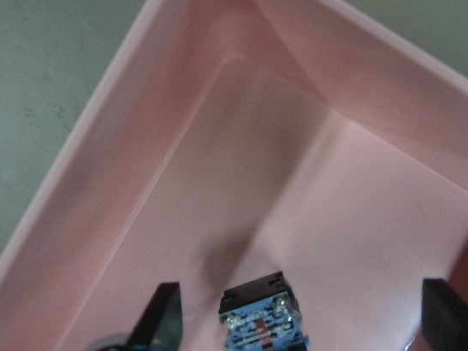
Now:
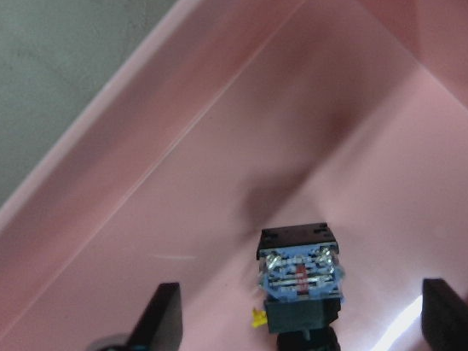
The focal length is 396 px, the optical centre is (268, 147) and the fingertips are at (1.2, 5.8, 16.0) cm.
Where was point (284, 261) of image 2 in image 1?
[243, 320]
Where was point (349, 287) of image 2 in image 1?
[315, 327]
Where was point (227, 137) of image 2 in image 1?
[174, 212]
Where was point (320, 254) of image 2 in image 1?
[276, 306]
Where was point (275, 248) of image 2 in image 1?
[234, 310]
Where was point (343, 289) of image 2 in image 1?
[308, 331]
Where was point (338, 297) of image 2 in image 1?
[302, 342]
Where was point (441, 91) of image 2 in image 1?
[359, 130]
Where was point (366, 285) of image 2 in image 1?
[333, 321]
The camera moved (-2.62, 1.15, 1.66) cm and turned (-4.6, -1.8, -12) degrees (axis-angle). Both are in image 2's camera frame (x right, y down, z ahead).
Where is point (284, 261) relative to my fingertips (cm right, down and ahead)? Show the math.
In image 1: (243, 320)
Lens distortion: small
Corrected for the turn = (243, 320) rotated by (4.6, 1.8, 12) degrees = (225, 276)
Disparity in x = 225 - 284 = -59 px
Pixels from centre = 225 - 268 = -43 px
Depth = (focal length × move right - pixels from centre × move ahead) / disparity = (396 × (-2.62) - (-43) × 1.66) / (-59) = (-1037.52 - (-71.38)) / (-59) = -966.14 / (-59) = 16.4 cm
Right of the camera = (x - centre x) × depth / focal length = (284 - 268) × 16.4 / 396 = 0.7 cm
Down from the camera = (y - centre y) × depth / focal length = (261 - 147) × 16.4 / 396 = 4.7 cm
Offset = (right, down, depth) - fingertips = (0.7, 4.7, 16.4) - (1.2, 5.8, 16.0) = (-0.5, -1.1, 0.4) cm
Between the fingers? maybe
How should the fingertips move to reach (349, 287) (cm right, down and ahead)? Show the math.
In image 1: (315, 327)
Lens distortion: small
Corrected for the turn = (315, 327) rotated by (4.6, 1.8, 12) degrees = (292, 297)
Disparity in x = 292 - 349 = -57 px
Pixels from centre = 292 - 268 = 24 px
Depth = (focal length × move right - pixels from centre × move ahead) / disparity = (396 × (-2.62) - 24 × 1.66) / (-57) = (-1037.52 - 39.84) / (-57) = -1077.36 / (-57) = 18.9 cm
Right of the camera = (x - centre x) × depth / focal length = (349 - 268) × 18.9 / 396 = 3.9 cm
Down from the camera = (y - centre y) × depth / focal length = (287 - 147) × 18.9 / 396 = 6.7 cm
Offset = (right, down, depth) - fingertips = (3.9, 6.7, 18.9) - (1.2, 5.8, 16.0) = (2.7, 0.9, 2.9) cm
Between the fingers? no
